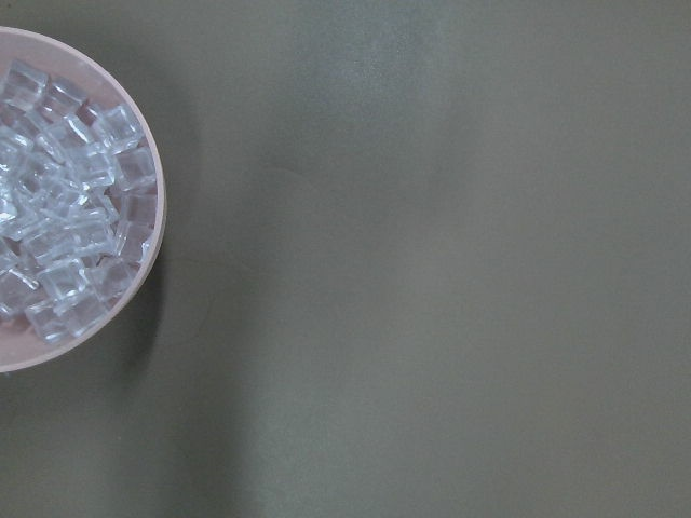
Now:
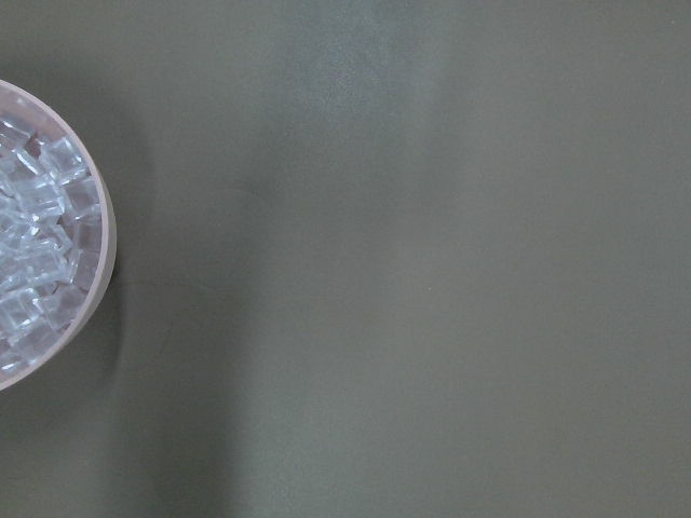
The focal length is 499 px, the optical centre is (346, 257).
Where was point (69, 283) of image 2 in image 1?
[116, 255]
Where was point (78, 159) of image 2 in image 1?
[132, 128]
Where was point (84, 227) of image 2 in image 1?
[133, 199]
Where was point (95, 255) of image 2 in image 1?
[143, 228]
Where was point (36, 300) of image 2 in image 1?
[82, 271]
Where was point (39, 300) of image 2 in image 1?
[85, 271]
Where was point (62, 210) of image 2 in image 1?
[111, 181]
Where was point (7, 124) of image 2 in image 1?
[58, 89]
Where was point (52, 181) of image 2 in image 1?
[104, 150]
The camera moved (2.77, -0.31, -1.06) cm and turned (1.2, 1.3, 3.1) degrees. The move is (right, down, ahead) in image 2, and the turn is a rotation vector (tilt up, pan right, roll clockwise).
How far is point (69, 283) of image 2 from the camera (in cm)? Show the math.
Match in image 1: (116, 255)
Lens distortion: small
Corrected for the turn = (116, 255) rotated by (-1.2, -1.3, -3.1) degrees = (103, 278)
Parallax in x = 103 − 69 = 34 px
Pixels from centre = 103 − 346 = -243 px
Depth = (focal length × move right − pixels from centre × move ahead) / parallax = (499 × 2.77 − (-243) × (-1.06)) / 34 = (1382.23 − 257.58) / 34 = 1124.65 / 34 = 33.1 cm
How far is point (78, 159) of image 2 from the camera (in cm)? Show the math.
Match in image 1: (132, 128)
Lens distortion: small
Corrected for the turn = (132, 128) rotated by (-1.2, -1.3, -3.1) degrees = (113, 150)
Parallax in x = 113 − 78 = 35 px
Pixels from centre = 113 − 346 = -233 px
Depth = (focal length × move right − pixels from centre × move ahead) / parallax = (499 × 2.77 − (-233) × (-1.06)) / 35 = (1382.23 − 246.98) / 35 = 1135.25 / 35 = 32.4 cm
